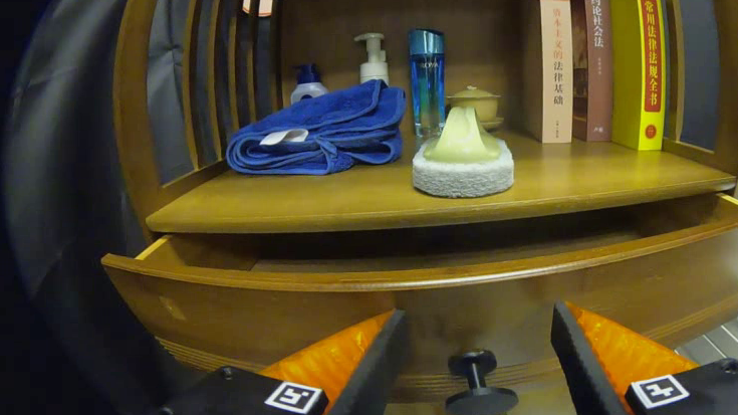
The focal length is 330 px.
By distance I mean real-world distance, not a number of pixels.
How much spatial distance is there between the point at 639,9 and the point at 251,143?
1.448 feet

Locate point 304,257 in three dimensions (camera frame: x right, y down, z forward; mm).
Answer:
(-78, 66, 377)

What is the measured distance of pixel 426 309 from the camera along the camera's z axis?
5.38 inches

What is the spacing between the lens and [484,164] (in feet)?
0.657

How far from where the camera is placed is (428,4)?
16.73 inches

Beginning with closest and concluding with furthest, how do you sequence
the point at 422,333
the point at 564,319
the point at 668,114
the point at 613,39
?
the point at 564,319 < the point at 422,333 < the point at 668,114 < the point at 613,39

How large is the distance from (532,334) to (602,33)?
39.0 cm

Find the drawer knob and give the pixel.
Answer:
(476,384)

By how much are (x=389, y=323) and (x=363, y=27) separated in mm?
501

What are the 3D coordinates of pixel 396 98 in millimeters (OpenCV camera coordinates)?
(25, -140, 354)

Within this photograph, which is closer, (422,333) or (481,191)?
(422,333)

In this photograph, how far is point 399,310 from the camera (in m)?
0.138

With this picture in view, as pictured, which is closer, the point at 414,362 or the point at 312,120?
the point at 414,362

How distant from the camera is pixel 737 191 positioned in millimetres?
147

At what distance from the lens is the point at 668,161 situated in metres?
0.219

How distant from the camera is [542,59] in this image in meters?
0.298

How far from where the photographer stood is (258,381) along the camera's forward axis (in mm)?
81

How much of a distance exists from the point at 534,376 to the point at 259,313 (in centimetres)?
15.2
